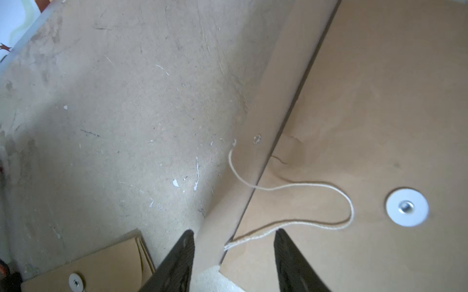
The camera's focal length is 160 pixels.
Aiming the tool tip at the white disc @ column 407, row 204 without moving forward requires 12.0 cm right and 0.3 cm up.
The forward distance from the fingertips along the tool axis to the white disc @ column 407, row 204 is 2.3 cm.
